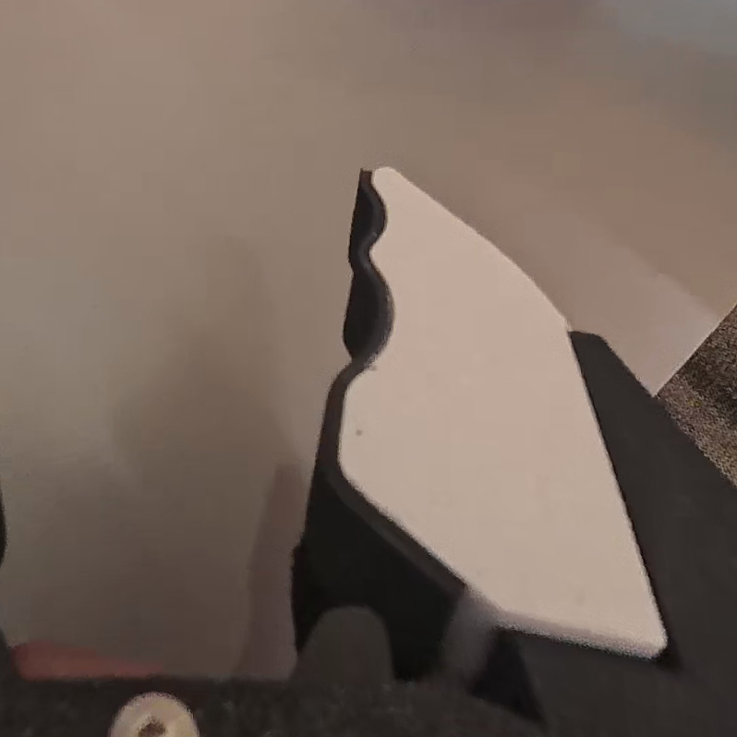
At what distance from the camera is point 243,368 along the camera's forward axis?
192mm

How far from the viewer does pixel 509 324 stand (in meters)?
0.098

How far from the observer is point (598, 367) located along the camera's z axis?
9.5cm

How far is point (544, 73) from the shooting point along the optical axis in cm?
29.8

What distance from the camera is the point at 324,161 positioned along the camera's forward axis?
234 mm

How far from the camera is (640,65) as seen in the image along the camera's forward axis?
0.324 meters

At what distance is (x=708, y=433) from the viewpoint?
51.11 inches

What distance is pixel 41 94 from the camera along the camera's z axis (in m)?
0.199

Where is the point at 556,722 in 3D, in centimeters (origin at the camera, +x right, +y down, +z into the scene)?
(1.2, 2.4, 6.5)

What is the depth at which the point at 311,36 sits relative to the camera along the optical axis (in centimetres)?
25.7
